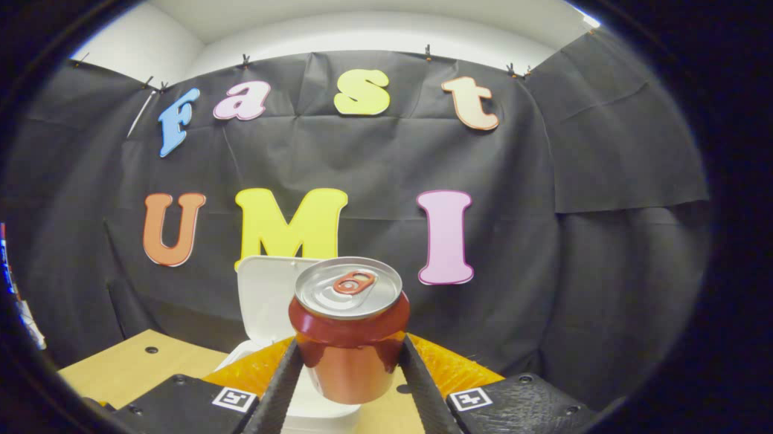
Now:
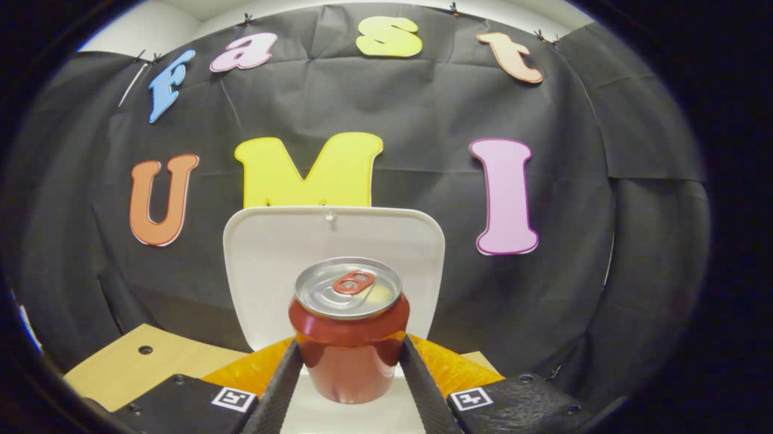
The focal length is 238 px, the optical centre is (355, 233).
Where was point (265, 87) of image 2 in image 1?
[259, 141]
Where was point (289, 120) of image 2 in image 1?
[277, 174]
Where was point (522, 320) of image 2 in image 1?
[469, 338]
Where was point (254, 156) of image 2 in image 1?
[251, 203]
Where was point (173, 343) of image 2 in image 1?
[177, 346]
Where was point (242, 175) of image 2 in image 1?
[241, 217]
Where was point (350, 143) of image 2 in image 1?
[323, 198]
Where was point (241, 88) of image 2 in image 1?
[240, 139]
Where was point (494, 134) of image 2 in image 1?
[440, 185]
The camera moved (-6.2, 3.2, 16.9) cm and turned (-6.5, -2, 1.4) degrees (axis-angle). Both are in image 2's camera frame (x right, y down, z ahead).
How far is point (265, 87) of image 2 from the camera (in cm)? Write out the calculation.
Match in image 1: (259, 141)
Lens distortion: too large to triangulate
Estimated depth ≈ 48.5 cm
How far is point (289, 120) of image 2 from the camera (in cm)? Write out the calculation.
Match in image 1: (277, 174)
Lens distortion: too large to triangulate
Estimated depth ≈ 49.4 cm
